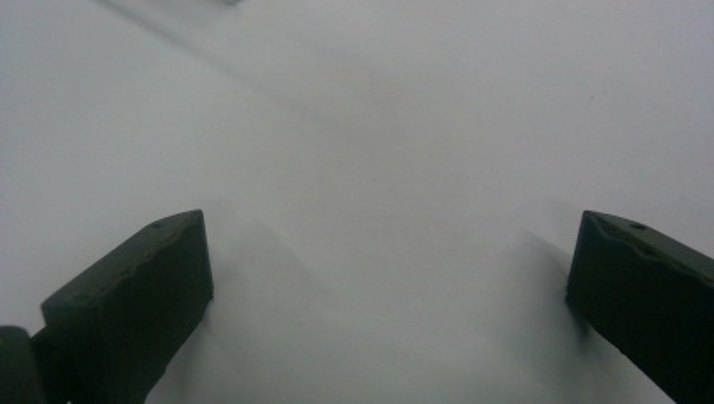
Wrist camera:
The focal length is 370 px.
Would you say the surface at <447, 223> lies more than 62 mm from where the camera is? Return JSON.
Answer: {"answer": true}
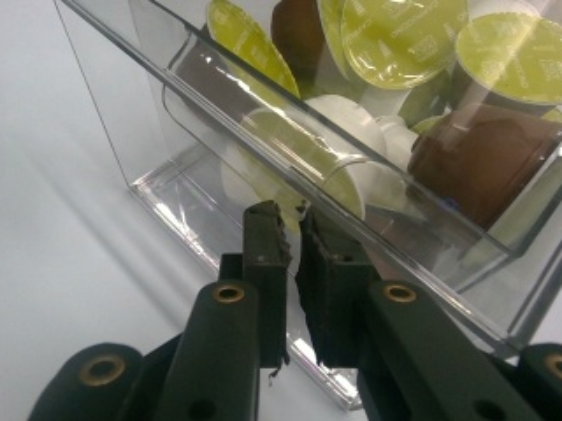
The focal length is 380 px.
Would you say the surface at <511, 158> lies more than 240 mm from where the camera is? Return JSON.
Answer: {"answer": false}
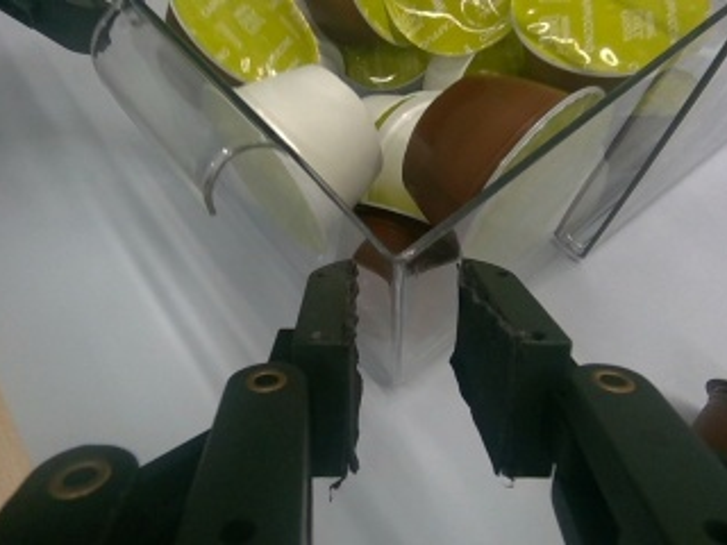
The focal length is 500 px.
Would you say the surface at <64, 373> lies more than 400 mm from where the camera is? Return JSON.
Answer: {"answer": false}
